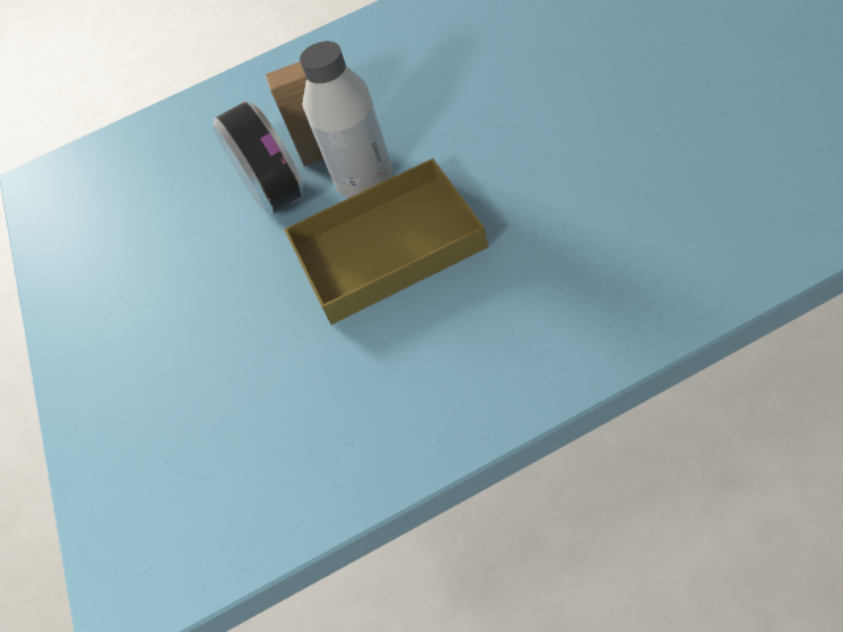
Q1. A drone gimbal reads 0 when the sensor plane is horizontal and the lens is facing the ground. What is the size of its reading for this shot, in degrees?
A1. 37°.

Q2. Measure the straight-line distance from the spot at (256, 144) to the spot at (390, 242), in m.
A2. 0.12 meters.

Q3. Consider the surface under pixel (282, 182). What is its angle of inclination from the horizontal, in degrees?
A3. 86°.

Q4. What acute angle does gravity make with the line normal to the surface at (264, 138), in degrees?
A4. 37°.

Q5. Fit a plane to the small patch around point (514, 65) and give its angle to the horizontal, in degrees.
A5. 0°.

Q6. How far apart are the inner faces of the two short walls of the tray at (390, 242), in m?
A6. 0.12 meters.

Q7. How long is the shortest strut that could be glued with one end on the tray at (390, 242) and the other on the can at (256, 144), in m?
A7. 0.02 meters.

